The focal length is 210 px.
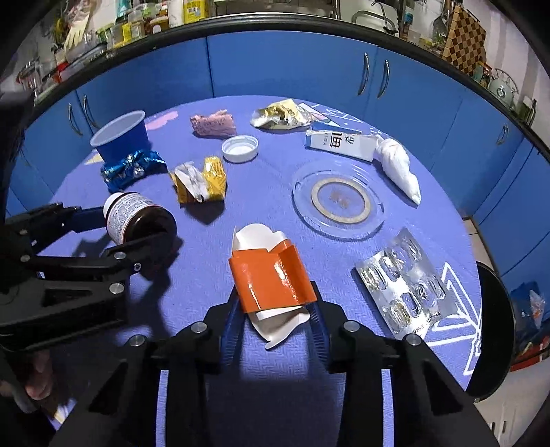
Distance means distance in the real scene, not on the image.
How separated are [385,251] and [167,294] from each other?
0.164 m

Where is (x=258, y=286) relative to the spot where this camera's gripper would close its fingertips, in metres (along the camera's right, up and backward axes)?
(-0.009, 0.011, 0.031)

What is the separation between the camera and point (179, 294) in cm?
12.8

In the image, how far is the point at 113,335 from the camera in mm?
105

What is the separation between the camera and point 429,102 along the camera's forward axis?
0.391m

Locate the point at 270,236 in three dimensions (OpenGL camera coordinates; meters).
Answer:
(-0.002, -0.002, -0.121)

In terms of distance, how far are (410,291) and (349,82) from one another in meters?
0.462

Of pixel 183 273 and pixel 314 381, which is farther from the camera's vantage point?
pixel 183 273

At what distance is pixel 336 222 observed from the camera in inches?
6.52

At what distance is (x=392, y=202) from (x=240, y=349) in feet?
0.599

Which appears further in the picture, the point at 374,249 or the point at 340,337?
the point at 374,249

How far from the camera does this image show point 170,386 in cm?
4.5

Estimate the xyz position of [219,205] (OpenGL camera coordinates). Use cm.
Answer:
(-4.7, 2.4, -17.5)

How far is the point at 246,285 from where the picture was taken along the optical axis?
0.097m

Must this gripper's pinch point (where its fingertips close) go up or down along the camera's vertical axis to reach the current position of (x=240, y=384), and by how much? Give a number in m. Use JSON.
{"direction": "down", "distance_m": 0.051}

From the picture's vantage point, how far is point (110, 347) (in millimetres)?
99

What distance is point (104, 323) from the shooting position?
0.206ft

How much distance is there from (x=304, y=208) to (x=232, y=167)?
0.088m

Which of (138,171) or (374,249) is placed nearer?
(374,249)

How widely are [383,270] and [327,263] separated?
1.72 inches

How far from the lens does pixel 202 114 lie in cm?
29.3

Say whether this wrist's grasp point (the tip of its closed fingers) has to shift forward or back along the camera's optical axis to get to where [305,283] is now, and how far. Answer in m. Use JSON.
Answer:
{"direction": "back", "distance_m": 0.030}

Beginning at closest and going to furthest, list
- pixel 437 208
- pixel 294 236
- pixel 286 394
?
pixel 286 394 → pixel 294 236 → pixel 437 208

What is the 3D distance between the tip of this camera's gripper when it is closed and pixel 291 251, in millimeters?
38

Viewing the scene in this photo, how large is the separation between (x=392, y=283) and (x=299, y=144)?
0.183 m

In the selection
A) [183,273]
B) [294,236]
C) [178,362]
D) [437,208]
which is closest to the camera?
[178,362]

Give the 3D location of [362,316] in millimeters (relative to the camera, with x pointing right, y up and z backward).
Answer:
(57, -54, -122)
